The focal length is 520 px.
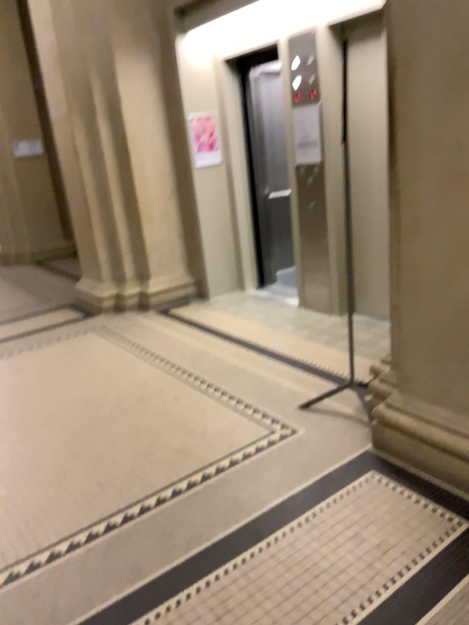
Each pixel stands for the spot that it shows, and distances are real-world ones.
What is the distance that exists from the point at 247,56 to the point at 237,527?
414cm

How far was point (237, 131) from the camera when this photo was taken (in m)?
4.94

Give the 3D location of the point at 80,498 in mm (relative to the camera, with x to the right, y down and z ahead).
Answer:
(-668, 842, 2295)

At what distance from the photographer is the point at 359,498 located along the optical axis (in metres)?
2.13

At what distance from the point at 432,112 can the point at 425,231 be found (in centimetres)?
46

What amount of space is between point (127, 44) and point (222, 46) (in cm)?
84

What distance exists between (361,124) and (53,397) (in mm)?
2910

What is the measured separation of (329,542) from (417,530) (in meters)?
0.33

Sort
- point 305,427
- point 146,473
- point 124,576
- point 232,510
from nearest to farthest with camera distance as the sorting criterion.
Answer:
point 124,576 → point 232,510 → point 146,473 → point 305,427

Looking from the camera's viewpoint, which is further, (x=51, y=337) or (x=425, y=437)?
(x=51, y=337)

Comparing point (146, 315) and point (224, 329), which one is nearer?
point (224, 329)

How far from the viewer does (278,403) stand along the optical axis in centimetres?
293

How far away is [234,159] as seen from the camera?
4.97 m

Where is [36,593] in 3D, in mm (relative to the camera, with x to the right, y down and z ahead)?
(-684, 1001, 1825)

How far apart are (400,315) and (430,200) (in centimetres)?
62

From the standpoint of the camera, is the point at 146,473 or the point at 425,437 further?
the point at 146,473

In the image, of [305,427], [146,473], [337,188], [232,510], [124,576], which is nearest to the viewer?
[124,576]

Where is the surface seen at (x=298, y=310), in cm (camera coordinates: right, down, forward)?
(54, 4, 438)

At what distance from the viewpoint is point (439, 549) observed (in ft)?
6.00

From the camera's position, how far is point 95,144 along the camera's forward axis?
4.93 metres

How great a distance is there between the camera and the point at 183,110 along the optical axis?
16.0ft

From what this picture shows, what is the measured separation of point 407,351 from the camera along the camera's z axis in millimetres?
2445

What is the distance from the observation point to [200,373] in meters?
3.39
